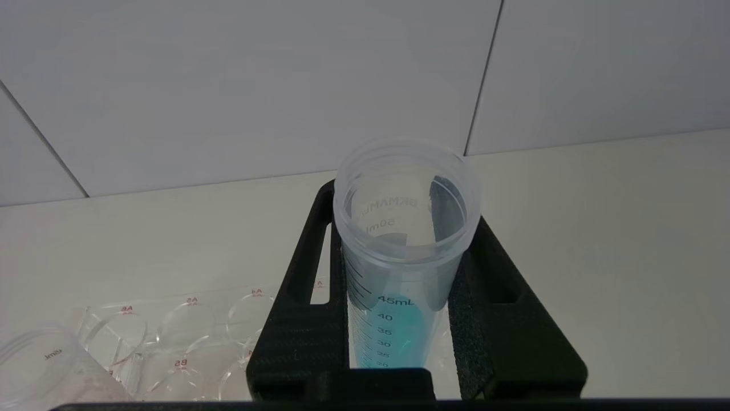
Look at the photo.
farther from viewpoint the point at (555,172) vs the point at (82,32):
The point at (555,172).
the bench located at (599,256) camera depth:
332 millimeters.
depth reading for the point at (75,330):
286 millimeters.
